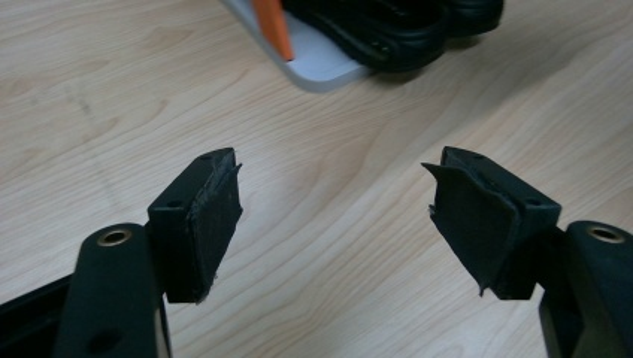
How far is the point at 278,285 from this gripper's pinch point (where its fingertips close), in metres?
0.09

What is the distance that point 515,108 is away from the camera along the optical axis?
259 millimetres

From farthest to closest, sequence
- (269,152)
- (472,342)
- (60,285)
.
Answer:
(269,152), (472,342), (60,285)

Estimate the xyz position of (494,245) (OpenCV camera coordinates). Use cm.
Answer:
(4.4, 1.6, 7.9)

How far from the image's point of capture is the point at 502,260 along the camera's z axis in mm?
77

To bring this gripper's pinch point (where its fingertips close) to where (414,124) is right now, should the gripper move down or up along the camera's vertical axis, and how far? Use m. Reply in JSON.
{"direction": "up", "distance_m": 0.036}

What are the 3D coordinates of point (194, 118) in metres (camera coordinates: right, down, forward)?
(-0.084, -0.042, 0.223)

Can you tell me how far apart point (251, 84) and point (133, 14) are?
0.417ft

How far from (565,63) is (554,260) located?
0.31 m

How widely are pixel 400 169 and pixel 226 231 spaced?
0.488 ft

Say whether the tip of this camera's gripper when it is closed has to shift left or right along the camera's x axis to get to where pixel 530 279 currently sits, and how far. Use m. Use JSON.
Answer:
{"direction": "right", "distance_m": 0.047}

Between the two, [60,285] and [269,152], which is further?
[269,152]

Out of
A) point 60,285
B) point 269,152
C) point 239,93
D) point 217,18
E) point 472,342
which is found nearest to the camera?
point 60,285

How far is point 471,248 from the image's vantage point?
0.292ft

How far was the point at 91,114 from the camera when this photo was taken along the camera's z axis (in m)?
0.22

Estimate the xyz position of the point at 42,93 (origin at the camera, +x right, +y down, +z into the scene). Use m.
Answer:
(-0.188, -0.059, 0.221)

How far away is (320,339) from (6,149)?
218 millimetres

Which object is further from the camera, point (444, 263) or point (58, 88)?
point (58, 88)

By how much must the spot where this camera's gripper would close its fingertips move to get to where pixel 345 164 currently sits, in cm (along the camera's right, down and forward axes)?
(1.4, -0.5, 10.8)

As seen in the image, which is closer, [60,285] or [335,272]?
[60,285]

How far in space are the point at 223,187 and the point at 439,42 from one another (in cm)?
21.0

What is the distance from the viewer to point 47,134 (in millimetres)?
205

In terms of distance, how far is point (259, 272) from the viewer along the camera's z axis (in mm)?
176

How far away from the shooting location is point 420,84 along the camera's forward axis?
0.26 meters

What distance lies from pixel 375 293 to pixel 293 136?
0.11 metres

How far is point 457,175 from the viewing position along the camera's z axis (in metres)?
0.09

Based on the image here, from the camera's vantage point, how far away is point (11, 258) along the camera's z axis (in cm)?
16.7
